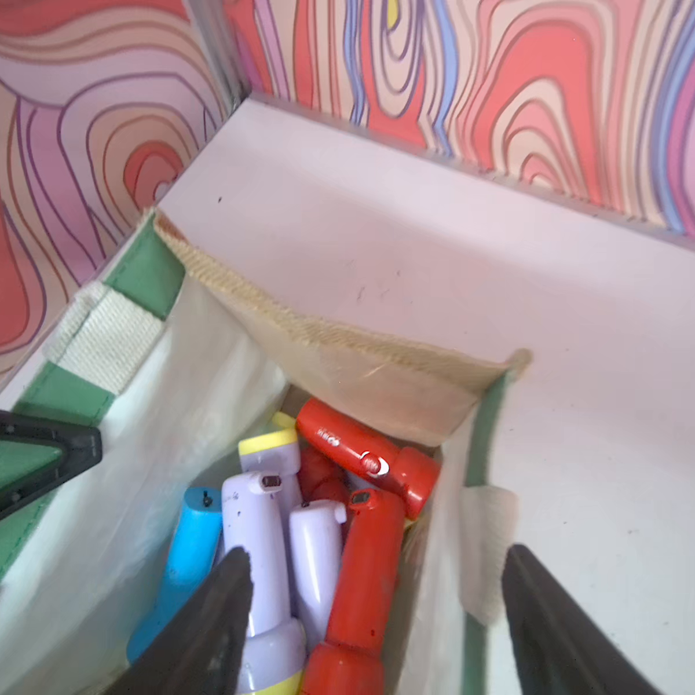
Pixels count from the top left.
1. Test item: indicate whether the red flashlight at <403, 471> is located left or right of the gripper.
right
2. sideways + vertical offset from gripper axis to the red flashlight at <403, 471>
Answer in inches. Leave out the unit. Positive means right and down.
[0.7, 4.6]
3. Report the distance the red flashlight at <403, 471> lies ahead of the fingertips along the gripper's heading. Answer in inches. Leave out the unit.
6.1
